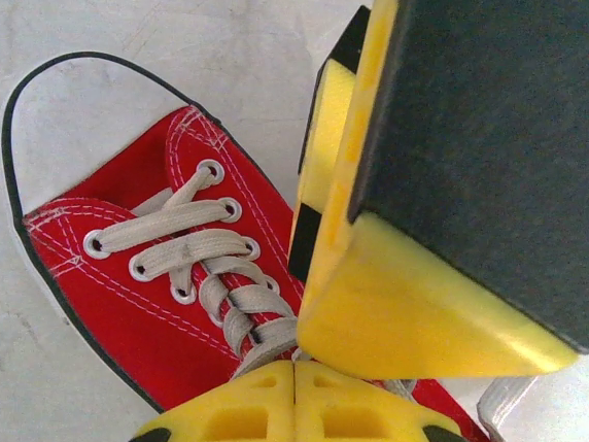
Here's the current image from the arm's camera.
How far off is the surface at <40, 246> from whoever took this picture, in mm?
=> 132 millimetres
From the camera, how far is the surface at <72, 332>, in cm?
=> 15.5 centimetres
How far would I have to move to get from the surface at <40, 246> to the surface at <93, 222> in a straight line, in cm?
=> 2.0 centimetres
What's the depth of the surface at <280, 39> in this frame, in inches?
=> 8.5 inches
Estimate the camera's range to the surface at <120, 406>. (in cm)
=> 15.0 centimetres
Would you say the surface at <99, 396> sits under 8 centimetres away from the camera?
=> no
